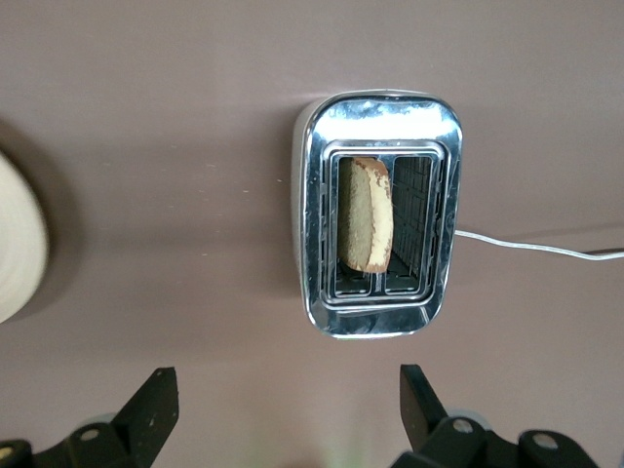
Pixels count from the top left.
As far as I can tell, the point at [414, 23] is 0.476 meters from the camera.
Between the point at [415, 236] and the point at [459, 90], the one that comes first in depth is the point at [415, 236].
A string stretched from the point at [600, 209] to the point at [343, 404] would measure 0.518 meters.
Seen from the camera, the point at [600, 209] lies at a depth of 0.583 meters.
For the point at [366, 292] versus the point at [524, 29], the deeper object is the point at [524, 29].
distance from the point at [459, 90] to the point at [414, 23] is roughly 0.105 meters
The point at [343, 404] is at a depth of 0.642 meters.
